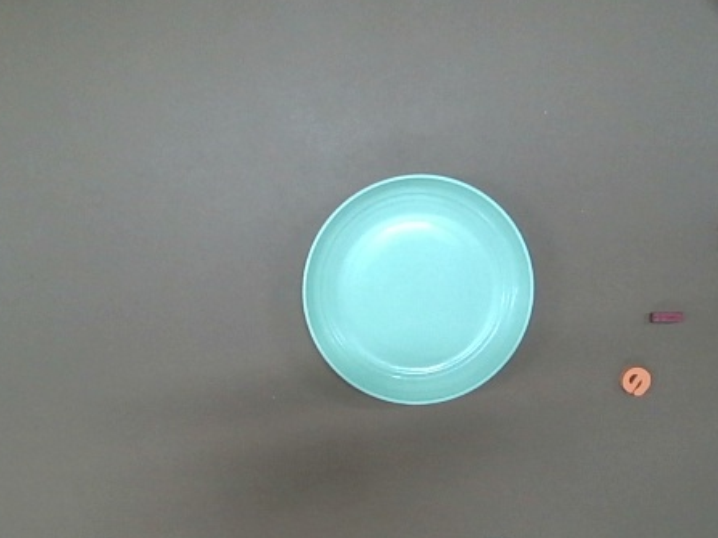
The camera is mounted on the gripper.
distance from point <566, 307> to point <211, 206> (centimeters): 32.8
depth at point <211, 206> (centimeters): 54.7
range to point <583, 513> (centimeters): 57.4
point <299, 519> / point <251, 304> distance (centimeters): 20.8
